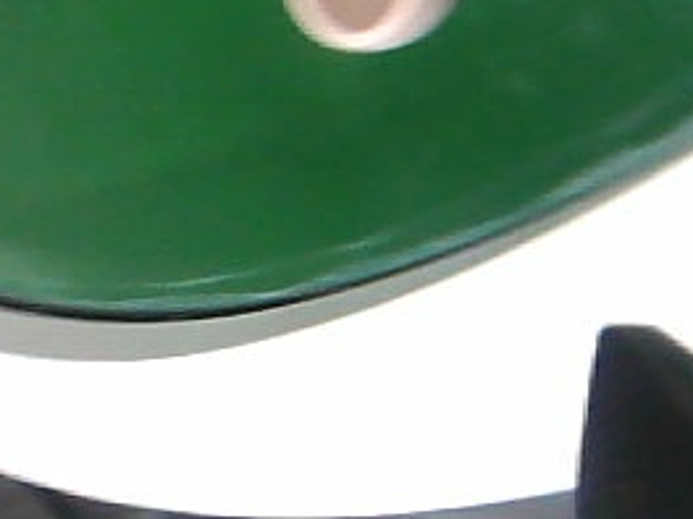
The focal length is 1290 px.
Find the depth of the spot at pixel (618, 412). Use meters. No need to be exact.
0.14 meters

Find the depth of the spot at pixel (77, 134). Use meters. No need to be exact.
0.49 meters

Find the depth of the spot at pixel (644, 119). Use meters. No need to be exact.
0.31 meters

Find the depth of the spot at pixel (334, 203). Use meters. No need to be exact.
0.40 meters

